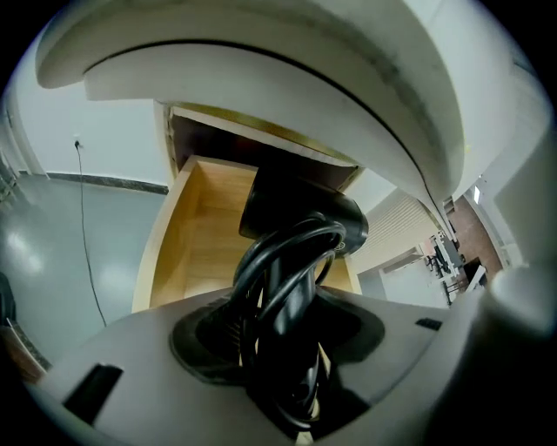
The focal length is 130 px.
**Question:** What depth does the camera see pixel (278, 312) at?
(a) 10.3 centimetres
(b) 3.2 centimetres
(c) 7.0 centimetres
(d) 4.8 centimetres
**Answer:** (c)

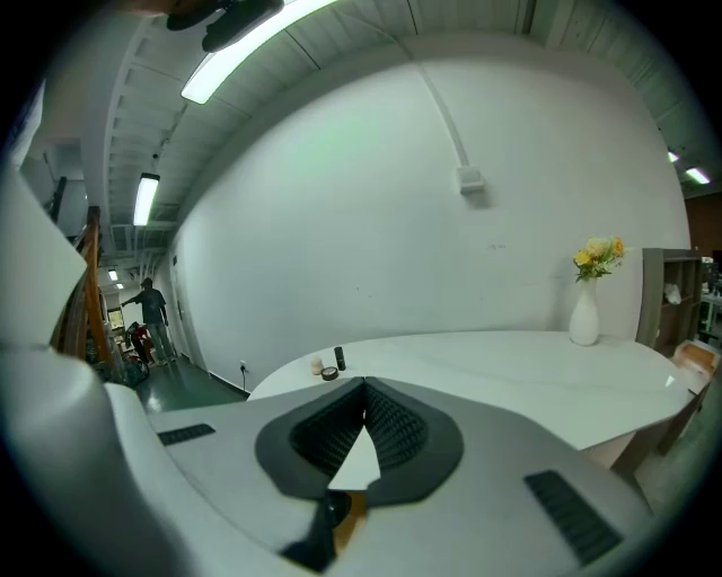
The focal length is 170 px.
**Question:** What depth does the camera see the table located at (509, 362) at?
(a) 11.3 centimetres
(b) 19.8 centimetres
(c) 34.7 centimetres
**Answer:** (c)

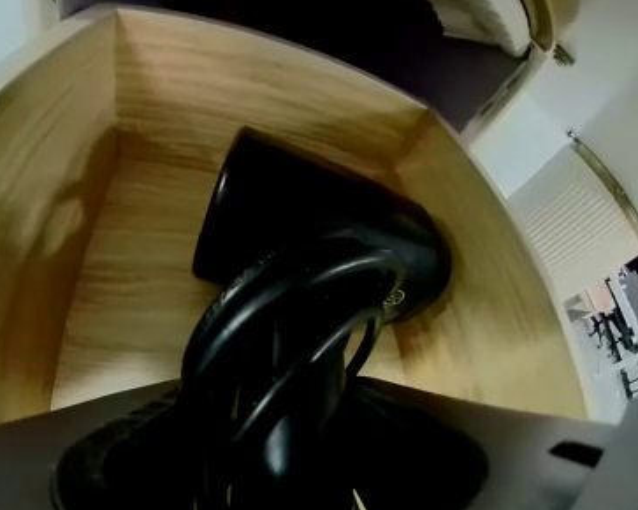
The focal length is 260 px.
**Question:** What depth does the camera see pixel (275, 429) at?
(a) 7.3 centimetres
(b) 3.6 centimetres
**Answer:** (a)

